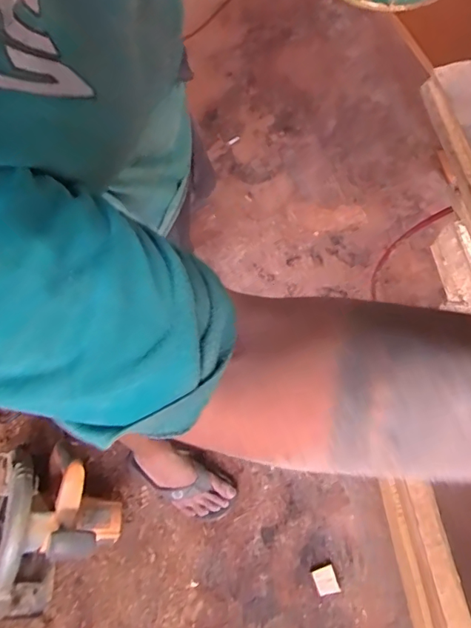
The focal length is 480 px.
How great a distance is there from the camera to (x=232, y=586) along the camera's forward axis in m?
0.987

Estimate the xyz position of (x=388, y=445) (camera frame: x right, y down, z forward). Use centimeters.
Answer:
(5.8, 5.0, 18.4)

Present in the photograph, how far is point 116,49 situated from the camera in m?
0.290

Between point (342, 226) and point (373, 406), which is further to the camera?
point (342, 226)

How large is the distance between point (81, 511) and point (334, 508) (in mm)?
525

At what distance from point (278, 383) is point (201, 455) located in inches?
37.27

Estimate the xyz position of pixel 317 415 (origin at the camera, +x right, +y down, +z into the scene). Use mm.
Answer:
(32, 40, 191)

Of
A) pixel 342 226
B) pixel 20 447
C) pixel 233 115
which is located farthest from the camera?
pixel 233 115

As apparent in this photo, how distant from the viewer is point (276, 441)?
200 mm

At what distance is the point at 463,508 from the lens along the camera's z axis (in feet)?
3.483

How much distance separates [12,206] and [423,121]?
5.538ft

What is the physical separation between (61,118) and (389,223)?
3.987 ft

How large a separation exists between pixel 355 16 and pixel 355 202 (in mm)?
1046

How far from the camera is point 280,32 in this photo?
72.96 inches

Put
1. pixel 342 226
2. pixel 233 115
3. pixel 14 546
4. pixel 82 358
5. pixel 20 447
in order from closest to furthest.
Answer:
pixel 82 358 → pixel 14 546 → pixel 20 447 → pixel 342 226 → pixel 233 115

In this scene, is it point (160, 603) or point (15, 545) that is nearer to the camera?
point (15, 545)

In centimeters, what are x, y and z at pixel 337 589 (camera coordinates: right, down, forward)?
(20.5, 55.6, 97.0)

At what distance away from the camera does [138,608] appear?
0.974 meters

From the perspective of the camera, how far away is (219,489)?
1.031m

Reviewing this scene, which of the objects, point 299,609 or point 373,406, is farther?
point 299,609

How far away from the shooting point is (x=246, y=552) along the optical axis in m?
1.014

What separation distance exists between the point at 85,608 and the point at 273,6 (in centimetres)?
207.5

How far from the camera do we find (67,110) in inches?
8.63
